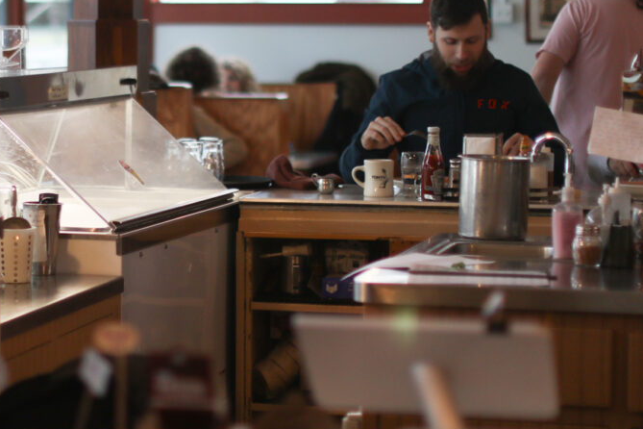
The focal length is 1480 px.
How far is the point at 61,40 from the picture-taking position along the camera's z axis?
875 centimetres

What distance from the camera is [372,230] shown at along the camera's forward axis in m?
5.04

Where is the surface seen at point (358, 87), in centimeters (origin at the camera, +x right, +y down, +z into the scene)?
(21, -74, 865)

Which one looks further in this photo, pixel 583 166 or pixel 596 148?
pixel 583 166

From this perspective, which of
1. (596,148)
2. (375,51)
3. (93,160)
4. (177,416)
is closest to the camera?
(177,416)

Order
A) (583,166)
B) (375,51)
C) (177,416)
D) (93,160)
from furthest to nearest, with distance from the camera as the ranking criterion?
(375,51), (583,166), (93,160), (177,416)

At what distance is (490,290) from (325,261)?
1.93 meters

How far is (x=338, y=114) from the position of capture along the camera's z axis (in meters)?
8.22

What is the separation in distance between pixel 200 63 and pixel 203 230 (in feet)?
8.73

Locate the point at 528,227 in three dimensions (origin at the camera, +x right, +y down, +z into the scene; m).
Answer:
(0.62, 0.04, 4.55)

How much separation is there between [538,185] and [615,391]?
5.69 ft

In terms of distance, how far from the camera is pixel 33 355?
3466 millimetres

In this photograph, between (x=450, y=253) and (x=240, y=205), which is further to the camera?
(x=240, y=205)

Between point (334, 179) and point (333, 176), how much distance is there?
2 centimetres

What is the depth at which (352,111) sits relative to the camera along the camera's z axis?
8.35 metres

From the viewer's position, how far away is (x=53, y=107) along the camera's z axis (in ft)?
14.0

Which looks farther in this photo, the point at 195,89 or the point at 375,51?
the point at 375,51

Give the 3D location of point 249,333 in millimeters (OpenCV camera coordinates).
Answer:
(-251, 412, 5145)

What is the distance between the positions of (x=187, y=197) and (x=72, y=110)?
50 cm

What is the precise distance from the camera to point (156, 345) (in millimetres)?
4326

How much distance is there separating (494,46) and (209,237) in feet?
16.5

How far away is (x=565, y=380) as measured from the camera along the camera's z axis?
3.29 m

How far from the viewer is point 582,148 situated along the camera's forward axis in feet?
22.0
